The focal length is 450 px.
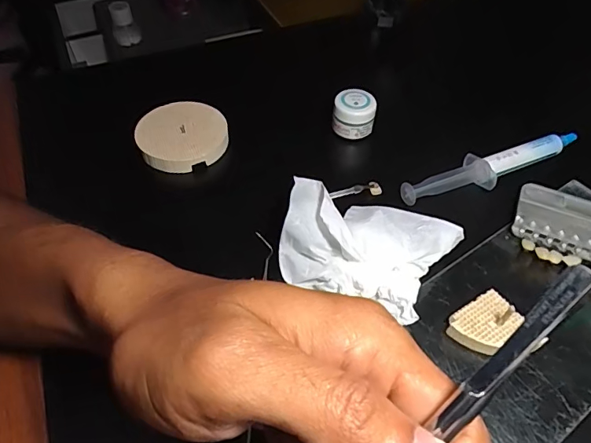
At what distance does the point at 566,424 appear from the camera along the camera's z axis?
8.78 inches

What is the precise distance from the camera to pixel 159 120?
1.154ft

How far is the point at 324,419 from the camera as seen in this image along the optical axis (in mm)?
108

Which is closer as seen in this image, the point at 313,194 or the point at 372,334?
the point at 372,334

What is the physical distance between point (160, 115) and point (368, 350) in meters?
0.288

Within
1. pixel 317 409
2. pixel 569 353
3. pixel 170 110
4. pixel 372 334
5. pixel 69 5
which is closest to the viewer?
pixel 317 409

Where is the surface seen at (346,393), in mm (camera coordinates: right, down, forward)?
(12, 42, 110)

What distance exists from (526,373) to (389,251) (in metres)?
0.096

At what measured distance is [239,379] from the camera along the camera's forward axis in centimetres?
10.8

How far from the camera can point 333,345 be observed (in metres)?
0.126

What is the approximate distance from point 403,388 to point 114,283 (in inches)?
4.06

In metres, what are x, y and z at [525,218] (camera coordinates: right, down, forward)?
(0.151, -0.002, 0.294)

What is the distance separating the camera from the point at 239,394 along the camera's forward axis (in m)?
0.108

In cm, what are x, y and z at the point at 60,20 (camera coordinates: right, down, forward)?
(-54.1, -46.5, 103.3)

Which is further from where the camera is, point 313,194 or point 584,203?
point 584,203

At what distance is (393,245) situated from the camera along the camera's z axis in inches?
10.49

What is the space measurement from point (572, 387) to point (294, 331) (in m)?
0.189

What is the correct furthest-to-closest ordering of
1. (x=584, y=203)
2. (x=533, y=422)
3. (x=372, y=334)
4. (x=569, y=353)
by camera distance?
(x=584, y=203) → (x=569, y=353) → (x=533, y=422) → (x=372, y=334)

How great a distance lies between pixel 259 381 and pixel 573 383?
20.6 cm

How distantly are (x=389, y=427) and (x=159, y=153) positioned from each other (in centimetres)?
27.0

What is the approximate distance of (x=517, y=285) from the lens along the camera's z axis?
27.9cm

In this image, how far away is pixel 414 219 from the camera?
0.274 metres

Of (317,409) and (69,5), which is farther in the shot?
(69,5)
